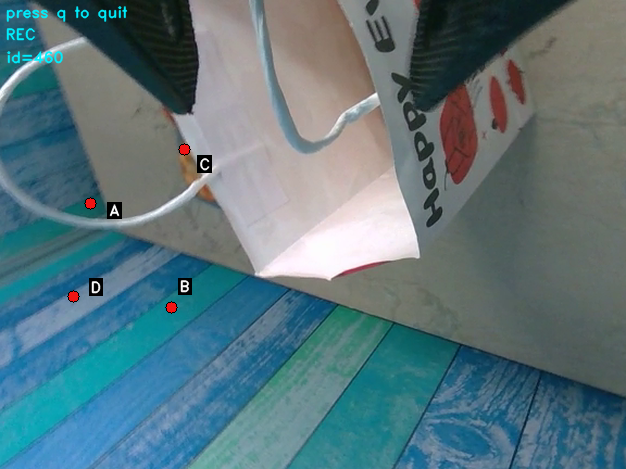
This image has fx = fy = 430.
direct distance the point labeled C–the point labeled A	47.1cm
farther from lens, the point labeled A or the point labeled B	the point labeled A
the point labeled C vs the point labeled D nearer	the point labeled C
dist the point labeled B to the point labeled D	22.1cm
